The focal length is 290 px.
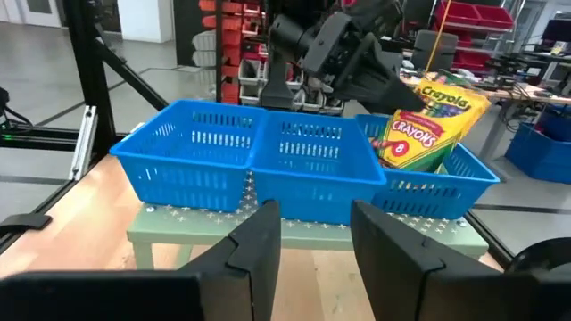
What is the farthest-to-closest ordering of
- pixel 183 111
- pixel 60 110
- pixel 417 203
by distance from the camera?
pixel 60 110 > pixel 183 111 > pixel 417 203

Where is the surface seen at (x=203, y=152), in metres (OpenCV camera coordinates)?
(-0.103, -0.011, 0.355)

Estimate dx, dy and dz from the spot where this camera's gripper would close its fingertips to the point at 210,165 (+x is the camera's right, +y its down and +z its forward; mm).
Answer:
(-71, -16, 115)

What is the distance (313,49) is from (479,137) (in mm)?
3419

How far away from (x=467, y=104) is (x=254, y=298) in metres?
0.273

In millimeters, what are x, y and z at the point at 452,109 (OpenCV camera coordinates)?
(153, -48, 263)

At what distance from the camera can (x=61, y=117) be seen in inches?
96.32

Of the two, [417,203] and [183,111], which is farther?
[183,111]

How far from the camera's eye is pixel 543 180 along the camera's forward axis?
2492mm

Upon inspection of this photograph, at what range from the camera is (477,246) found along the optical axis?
26.2 centimetres

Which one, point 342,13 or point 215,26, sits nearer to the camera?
point 342,13

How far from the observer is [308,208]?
0.251m

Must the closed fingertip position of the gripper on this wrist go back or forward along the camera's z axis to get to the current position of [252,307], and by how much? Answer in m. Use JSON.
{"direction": "back", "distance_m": 0.049}

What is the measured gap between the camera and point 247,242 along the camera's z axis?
2.77 inches

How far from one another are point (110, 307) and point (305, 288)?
1.231 ft

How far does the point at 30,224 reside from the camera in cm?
41.1

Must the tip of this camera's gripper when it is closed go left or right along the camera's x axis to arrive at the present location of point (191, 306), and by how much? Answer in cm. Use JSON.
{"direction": "left", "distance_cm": 2.2}

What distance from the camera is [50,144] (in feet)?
1.983

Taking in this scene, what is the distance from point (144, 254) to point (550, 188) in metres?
3.158

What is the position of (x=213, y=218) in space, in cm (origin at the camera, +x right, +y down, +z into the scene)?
(-6.5, 5.0, 25.4)

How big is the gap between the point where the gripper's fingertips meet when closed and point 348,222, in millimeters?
161

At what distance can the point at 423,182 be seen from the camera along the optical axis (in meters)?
0.258

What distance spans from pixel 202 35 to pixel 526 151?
299.8cm

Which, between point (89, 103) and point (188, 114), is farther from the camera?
point (89, 103)

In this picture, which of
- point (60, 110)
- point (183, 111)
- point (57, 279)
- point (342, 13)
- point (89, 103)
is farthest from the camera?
point (60, 110)

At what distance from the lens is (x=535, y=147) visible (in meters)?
2.474

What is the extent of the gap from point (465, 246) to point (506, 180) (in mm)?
2753
